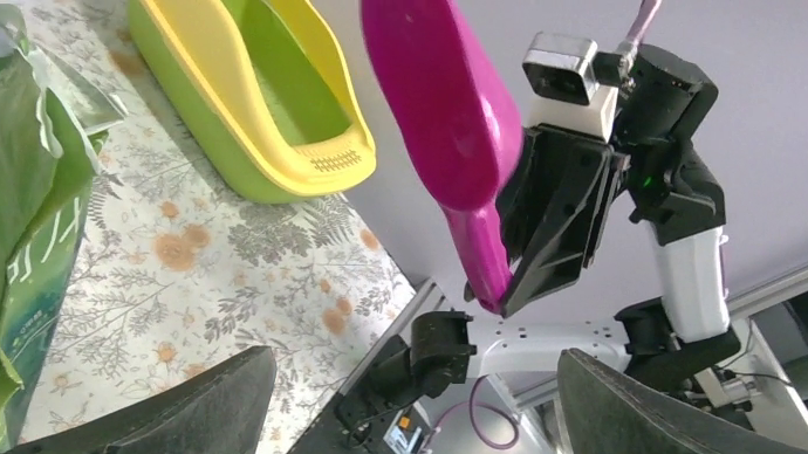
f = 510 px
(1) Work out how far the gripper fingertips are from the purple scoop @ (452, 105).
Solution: I estimate 11.9 cm.
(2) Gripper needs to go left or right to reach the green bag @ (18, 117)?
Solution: The green bag? left.
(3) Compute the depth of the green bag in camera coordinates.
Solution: Close to 12.8 cm.
